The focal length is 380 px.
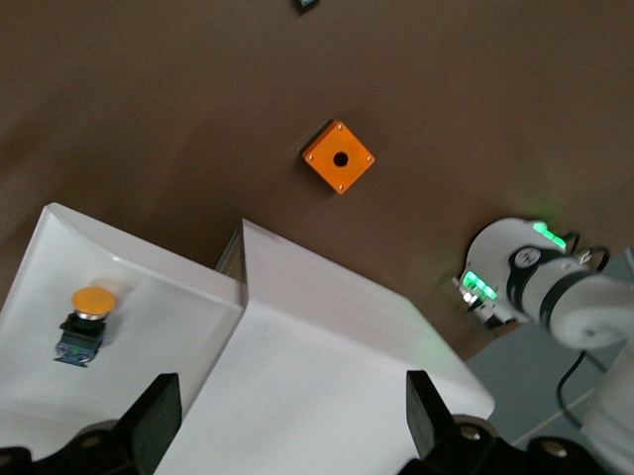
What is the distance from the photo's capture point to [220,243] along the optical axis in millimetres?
636

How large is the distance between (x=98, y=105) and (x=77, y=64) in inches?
2.10

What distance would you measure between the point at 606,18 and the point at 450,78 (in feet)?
0.877

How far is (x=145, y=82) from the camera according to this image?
0.524 m

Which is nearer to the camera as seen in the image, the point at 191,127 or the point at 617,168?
the point at 191,127

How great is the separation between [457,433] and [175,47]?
56.6 centimetres

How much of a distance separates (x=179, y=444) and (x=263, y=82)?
0.472 m

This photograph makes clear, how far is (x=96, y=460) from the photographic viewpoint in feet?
0.313

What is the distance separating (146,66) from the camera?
0.517m

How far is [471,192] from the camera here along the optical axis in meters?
0.682

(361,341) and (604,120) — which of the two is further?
(604,120)

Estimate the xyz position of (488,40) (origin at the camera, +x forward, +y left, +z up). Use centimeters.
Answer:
(58.3, -26.0, 30.6)

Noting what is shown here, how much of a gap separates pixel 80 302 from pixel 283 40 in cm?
42.0

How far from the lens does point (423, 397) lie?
127mm

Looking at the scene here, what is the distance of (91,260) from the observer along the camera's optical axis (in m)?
0.380

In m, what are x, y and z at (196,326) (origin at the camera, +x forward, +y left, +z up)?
(0.427, 0.137, -0.097)

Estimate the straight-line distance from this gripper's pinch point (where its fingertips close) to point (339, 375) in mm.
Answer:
259

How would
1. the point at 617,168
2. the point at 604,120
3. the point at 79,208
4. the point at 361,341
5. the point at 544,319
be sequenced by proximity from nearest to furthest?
1. the point at 361,341
2. the point at 544,319
3. the point at 79,208
4. the point at 604,120
5. the point at 617,168

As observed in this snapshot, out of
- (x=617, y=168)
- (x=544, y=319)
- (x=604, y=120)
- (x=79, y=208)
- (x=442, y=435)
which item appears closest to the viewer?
(x=442, y=435)

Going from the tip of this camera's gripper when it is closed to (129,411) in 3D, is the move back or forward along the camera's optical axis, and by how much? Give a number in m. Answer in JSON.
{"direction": "back", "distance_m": 0.045}

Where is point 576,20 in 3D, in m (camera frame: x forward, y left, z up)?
(0.594, -0.401, 0.342)

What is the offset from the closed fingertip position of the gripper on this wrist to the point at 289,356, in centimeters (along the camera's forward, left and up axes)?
(22.1, 1.9, -5.8)

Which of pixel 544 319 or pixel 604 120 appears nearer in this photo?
pixel 544 319

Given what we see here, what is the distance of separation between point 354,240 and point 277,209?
14.8 cm

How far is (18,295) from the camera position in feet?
1.245

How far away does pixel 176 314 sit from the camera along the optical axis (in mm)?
421

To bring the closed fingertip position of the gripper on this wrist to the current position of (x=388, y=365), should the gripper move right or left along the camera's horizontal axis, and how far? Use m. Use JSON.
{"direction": "right", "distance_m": 0.087}
